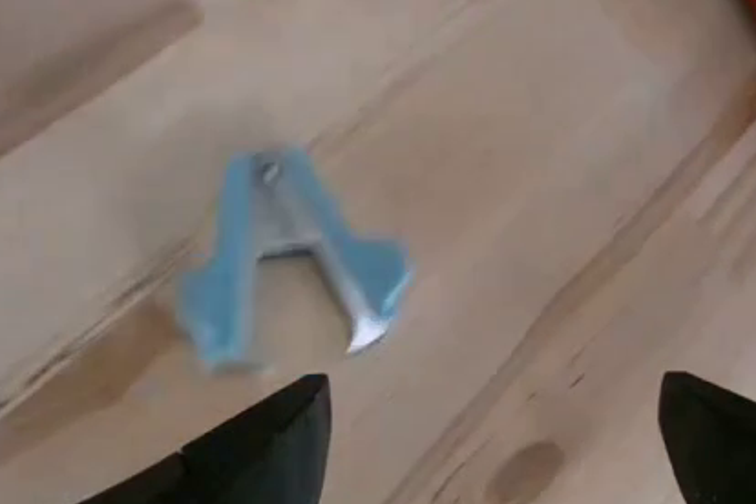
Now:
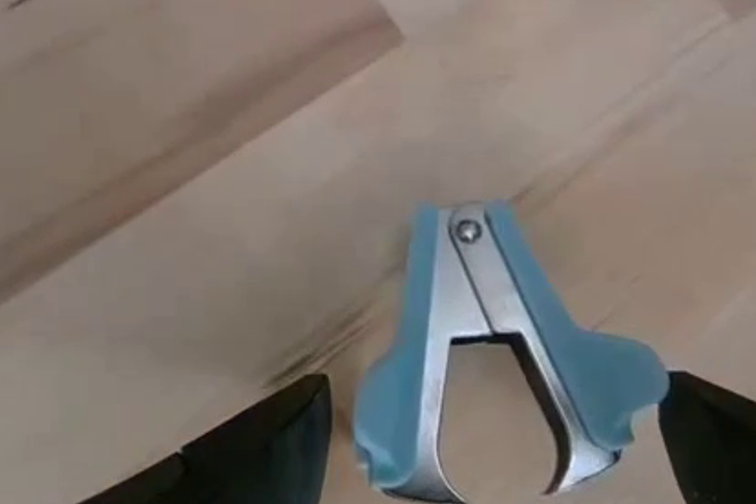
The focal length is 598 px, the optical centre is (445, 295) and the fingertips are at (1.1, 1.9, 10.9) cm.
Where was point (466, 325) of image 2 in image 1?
[272, 240]
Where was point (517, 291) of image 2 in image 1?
[310, 214]
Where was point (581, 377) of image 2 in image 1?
[361, 273]
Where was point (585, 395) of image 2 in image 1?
[365, 285]
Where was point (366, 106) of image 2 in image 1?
[177, 76]
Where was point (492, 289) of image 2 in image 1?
[290, 214]
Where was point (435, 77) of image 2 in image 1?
[234, 51]
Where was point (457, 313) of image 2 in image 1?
[263, 233]
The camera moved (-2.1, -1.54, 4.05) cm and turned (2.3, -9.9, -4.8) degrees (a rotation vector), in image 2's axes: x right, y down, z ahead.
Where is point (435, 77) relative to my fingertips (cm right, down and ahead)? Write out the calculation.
In image 1: (234, 51)
Lens distortion: small
Corrected for the turn = (234, 51) rotated by (-2.3, 9.9, 4.8) degrees = (365, 76)
Disparity in x = 365 - 435 = -70 px
Pixels from centre = 365 - 445 = -80 px
Depth = (focal length * move right - pixels from centre * move ahead) / disparity = (598 * (-2.1) - (-80) * 4.05) / (-70) = (-1255.8 - (-324)) / (-70) = -931.8 / (-70) = 13.3 cm
Right of the camera = (x - centre x) * depth / focal length = (435 - 445) * 13.3 / 598 = -0.2 cm
Down from the camera = (y - centre y) * depth / focal length = (77 - 295) * 13.3 / 598 = -4.8 cm
From the fingertips = (right, down, depth) - fingertips = (-0.2, -4.8, 13.3) - (1.1, 1.9, 10.9) = (-1.3, -6.7, 2.4) cm
Between the fingers? no
